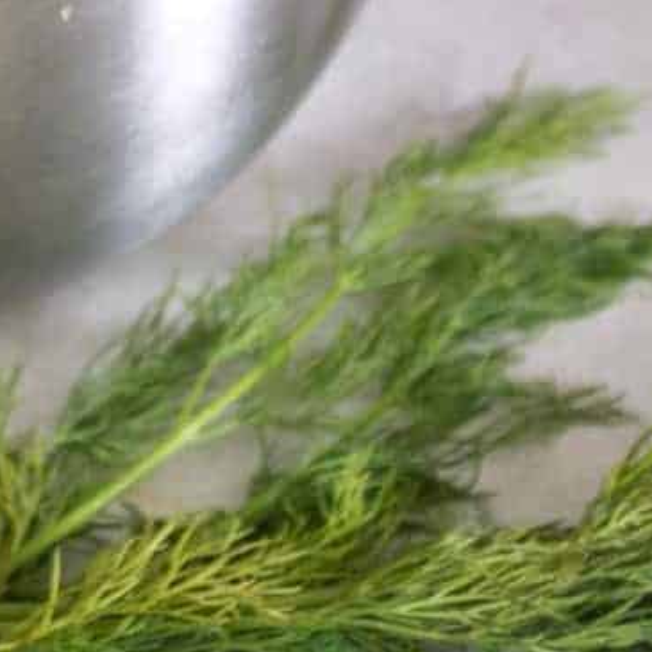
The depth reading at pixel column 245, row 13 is sixty-three centimetres.
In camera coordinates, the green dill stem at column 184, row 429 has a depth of sixty-five centimetres.
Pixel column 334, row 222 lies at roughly sixty-nine centimetres from the camera.
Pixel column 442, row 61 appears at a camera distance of seventy-five centimetres.
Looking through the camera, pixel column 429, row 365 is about sixty-six centimetres away.
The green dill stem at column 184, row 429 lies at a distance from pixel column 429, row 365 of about five centimetres.
